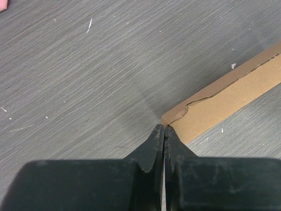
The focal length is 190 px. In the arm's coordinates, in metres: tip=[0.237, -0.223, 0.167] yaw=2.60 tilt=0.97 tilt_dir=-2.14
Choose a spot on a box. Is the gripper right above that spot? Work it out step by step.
Box: at (253, 83)
Spot straight below the gripper: (160, 127)
Offset right in the picture ≈ 0.080 m
Offset up in the picture ≈ 0.040 m
Picture right, in the arm's axes = (cos(yaw), sin(yaw)) = (cos(2.60), sin(2.60)) = (-0.857, 0.516)
Picture up, in the arm's axes = (-sin(yaw), cos(yaw)) = (-0.516, -0.857)
Move = offset right × picture right + offset up × picture up = 0.080 × (-0.857, 0.516) + 0.040 × (-0.516, -0.857) = (-0.089, 0.007) m
Goal = tip + move = (0.237, -0.223) + (-0.089, 0.007) = (0.148, -0.216) m
Length of the move = √((-0.089)² + 0.007²) = 0.089 m
Lined up (within 0.02 m)? 0.089 ≥ 0.02, so no
